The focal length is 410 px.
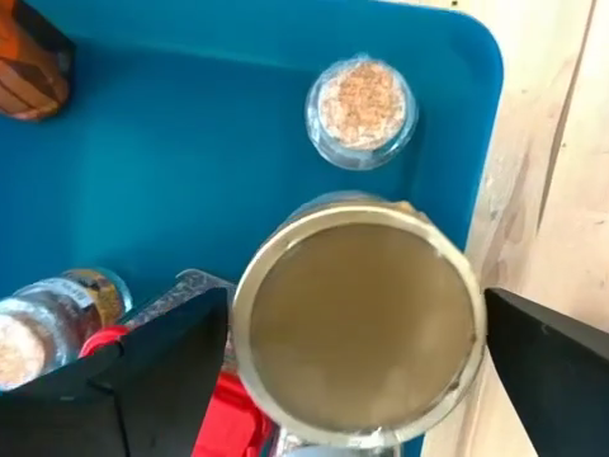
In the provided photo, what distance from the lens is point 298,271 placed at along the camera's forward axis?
0.306 ft

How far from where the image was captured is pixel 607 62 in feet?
0.600

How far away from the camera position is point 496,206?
0.196 m

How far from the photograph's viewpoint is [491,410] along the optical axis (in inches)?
8.24

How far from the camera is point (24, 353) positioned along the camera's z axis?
0.520ft

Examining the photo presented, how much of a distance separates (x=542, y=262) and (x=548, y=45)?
0.102 meters

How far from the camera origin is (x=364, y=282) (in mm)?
93

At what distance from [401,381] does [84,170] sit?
18.6cm

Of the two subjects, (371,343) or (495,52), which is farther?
(495,52)

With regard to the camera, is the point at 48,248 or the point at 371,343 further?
the point at 48,248

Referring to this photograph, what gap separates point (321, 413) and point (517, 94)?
0.170 meters

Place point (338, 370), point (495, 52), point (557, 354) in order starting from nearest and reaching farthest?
point (557, 354) → point (338, 370) → point (495, 52)

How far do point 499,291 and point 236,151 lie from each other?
0.459 ft

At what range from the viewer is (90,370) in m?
0.065

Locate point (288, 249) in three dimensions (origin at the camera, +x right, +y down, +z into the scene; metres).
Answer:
(-0.003, 0.005, 0.092)

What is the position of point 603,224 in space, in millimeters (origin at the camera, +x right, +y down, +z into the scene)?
(145, -2, 192)

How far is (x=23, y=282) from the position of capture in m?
0.220

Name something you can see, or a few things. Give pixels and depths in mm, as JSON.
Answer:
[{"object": "blue tray", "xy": [166, 166], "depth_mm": 205}, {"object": "orange packet", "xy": [0, 64], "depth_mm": 166}]
